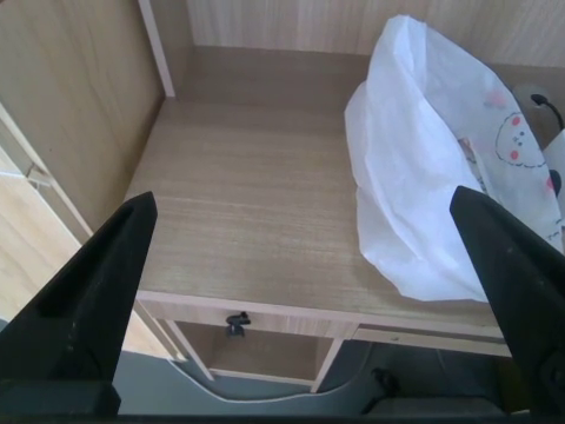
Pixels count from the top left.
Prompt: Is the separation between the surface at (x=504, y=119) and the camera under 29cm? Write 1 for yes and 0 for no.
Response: 0

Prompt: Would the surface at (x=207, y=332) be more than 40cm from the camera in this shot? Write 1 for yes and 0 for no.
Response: 1

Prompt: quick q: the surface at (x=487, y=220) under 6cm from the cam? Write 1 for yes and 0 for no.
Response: 0

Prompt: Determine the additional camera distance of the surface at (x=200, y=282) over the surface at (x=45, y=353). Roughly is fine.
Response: 34cm

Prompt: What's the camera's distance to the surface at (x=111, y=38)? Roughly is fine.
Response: 44cm

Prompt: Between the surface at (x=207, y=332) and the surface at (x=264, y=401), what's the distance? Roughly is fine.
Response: 26cm

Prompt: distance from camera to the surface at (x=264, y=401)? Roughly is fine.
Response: 95cm

